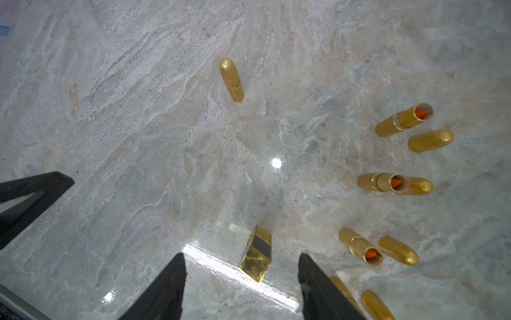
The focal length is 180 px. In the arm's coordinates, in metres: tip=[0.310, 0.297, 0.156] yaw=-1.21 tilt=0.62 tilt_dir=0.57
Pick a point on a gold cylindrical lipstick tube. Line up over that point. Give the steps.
Gold cylindrical lipstick tube: pixel (359, 246)
Where the gripper would land: (261, 218)
Error right in the picture ≈ 0.096 m
Error up in the picture ≈ -0.015 m
Picture right, in the arm's axes = (cos(yaw), sin(yaw)) = (cos(-1.21), sin(-1.21)) = (0.353, -0.936)
Picture up, in the arm's axes = (-sin(yaw), cos(yaw)) = (0.936, 0.353)
Move = error right × picture right + error up × picture up = 0.096 × (0.353, -0.936) + (-0.015) × (0.936, 0.353) = (0.020, -0.095) m
Goal = tip + move = (0.310, 0.297) + (0.020, -0.095) = (0.330, 0.202) m
Distance to move = √(0.020² + (-0.095)²) = 0.097 m
Lined up to begin with (within 0.02 m)? 0.097 ≥ 0.02, so no
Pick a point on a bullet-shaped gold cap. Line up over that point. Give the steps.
Bullet-shaped gold cap: pixel (392, 247)
Where the gripper would land: (261, 218)
Error right in the picture ≈ 0.139 m
Error up in the picture ≈ -0.022 m
Picture right, in the arm's axes = (cos(yaw), sin(yaw)) = (cos(-1.21), sin(-1.21)) = (0.353, -0.936)
Picture up, in the arm's axes = (-sin(yaw), cos(yaw)) = (0.936, 0.353)
Move = error right × picture right + error up × picture up = 0.139 × (0.353, -0.936) + (-0.022) × (0.936, 0.353) = (0.028, -0.138) m
Goal = tip + move = (0.310, 0.297) + (0.028, -0.138) = (0.338, 0.159) m
Distance to move = √(0.028² + (-0.138)²) = 0.141 m
Lined up to begin with (within 0.02 m)? 0.141 ≥ 0.02, so no
